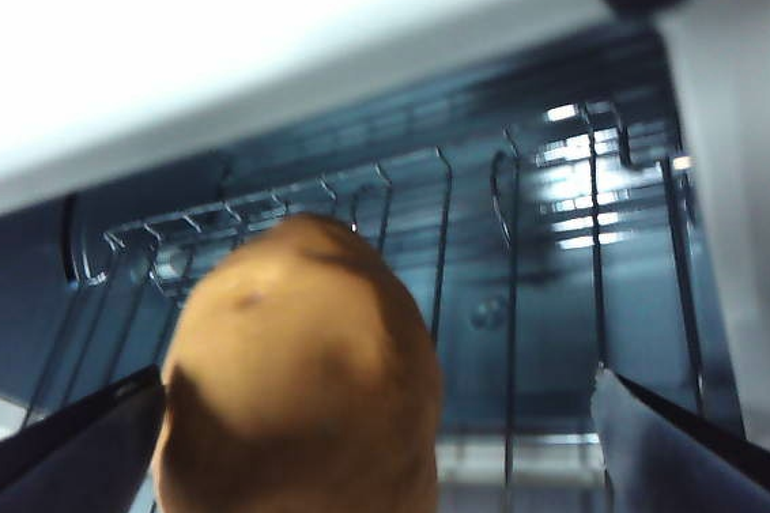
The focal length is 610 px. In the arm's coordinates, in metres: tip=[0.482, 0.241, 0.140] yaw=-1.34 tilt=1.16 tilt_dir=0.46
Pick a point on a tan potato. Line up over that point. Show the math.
Tan potato: at (293, 459)
Spot straight below the gripper: (380, 382)
Offset right in the picture ≈ -0.007 m
Offset up in the picture ≈ -0.023 m
Picture right, in the arm's axes = (cos(yaw), sin(yaw)) = (cos(-1.34), sin(-1.34)) = (0.229, -0.973)
Picture up, in the arm's axes = (-sin(yaw), cos(yaw)) = (0.973, 0.229)
Move = offset right × picture right + offset up × picture up = -0.007 × (0.229, -0.973) + (-0.023) × (0.973, 0.229) = (-0.024, 0.002) m
Target = tip + move = (0.482, 0.241) + (-0.024, 0.002) = (0.458, 0.243) m
Distance to move = √((-0.024)² + 0.002²) = 0.024 m
Already lined up (within 0.02 m)? 0.024 ≥ 0.02, so no
